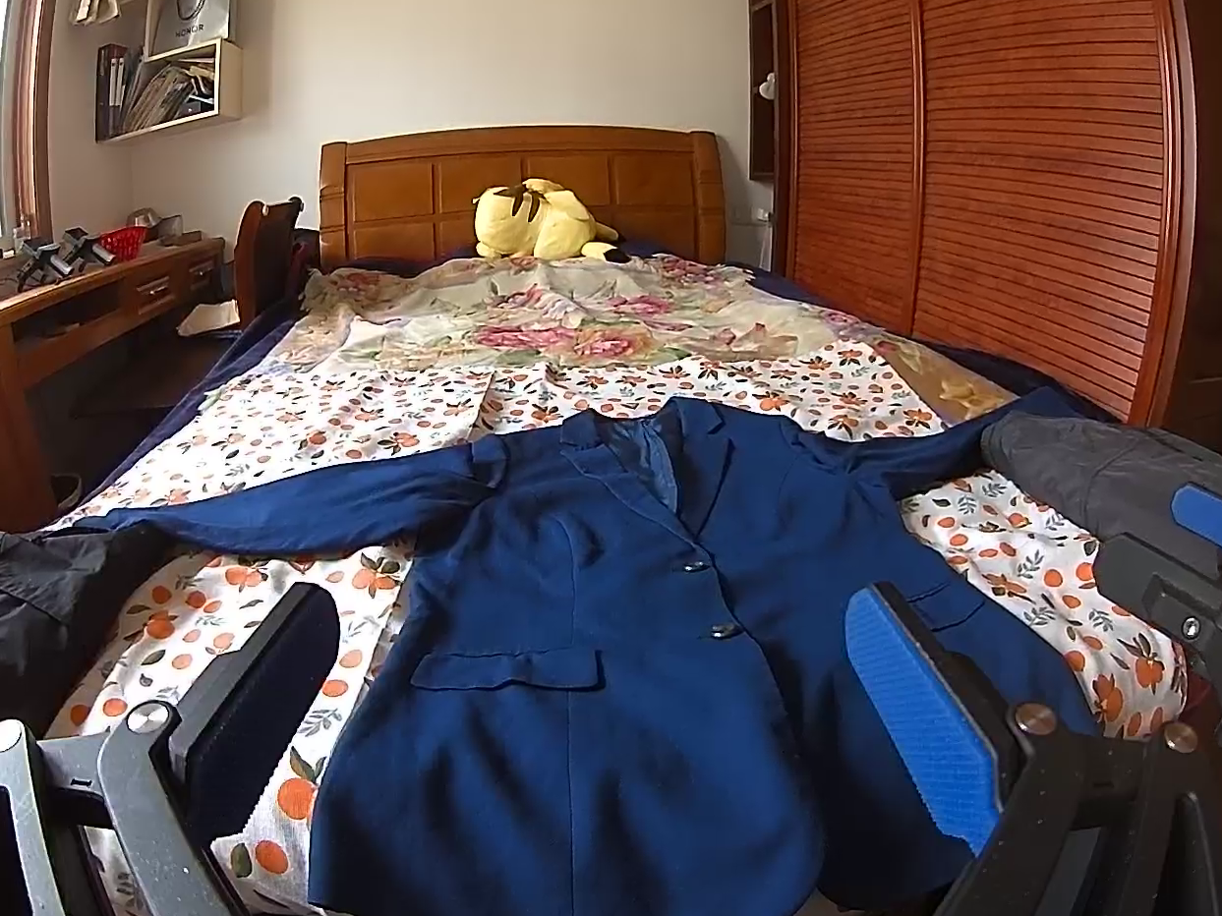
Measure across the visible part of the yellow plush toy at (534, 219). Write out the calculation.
True size ≈ 37.4 cm
Endpoints: (475, 219), (595, 219)
Size in pixels = 595 - 475 = 120 px
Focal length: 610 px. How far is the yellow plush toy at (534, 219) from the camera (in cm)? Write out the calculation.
Distance = focal length * true size / size in pixels = 610 * 37.4 / 120 = 190.1 cm
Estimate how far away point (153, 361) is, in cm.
134.4
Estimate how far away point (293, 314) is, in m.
1.47
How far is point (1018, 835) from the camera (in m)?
0.04
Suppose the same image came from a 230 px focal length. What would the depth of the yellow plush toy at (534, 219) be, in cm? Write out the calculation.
Distance = focal length * true size / size in pixels = 230 * 37.4 / 120 = 71.7 cm
